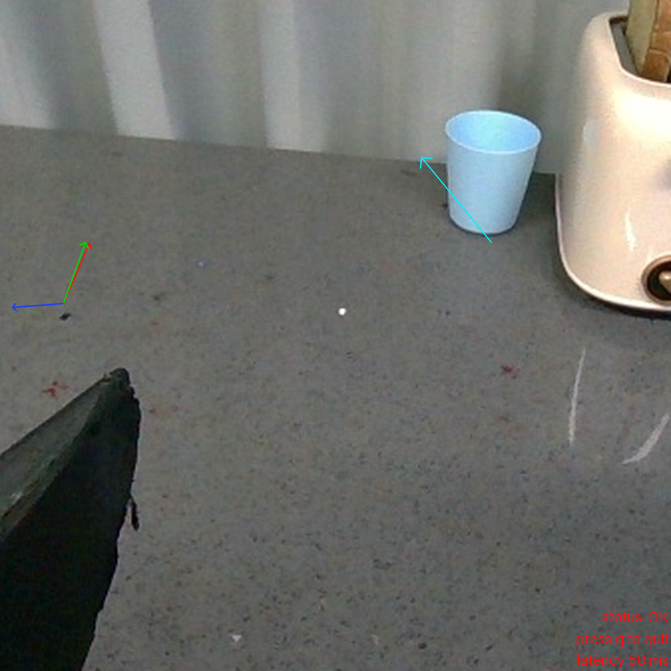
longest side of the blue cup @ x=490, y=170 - 10.7 cm
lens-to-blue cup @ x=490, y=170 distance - 61.8 cm
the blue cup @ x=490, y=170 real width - 6.7 cm
